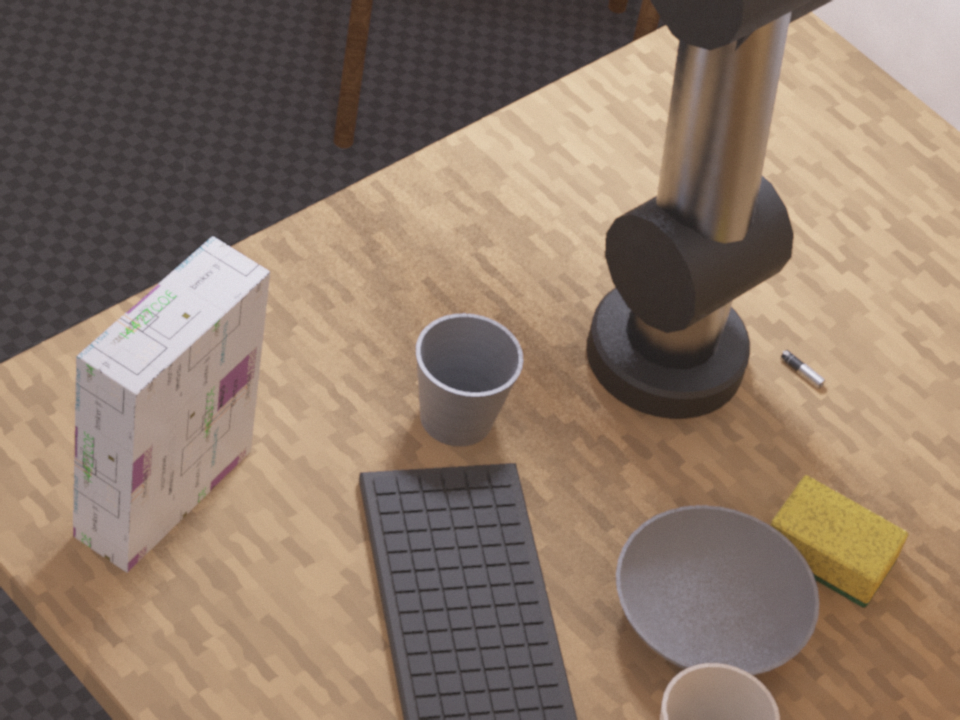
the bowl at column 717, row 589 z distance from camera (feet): 6
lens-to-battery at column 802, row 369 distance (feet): 7
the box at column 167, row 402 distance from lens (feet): 6
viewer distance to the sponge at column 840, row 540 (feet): 6
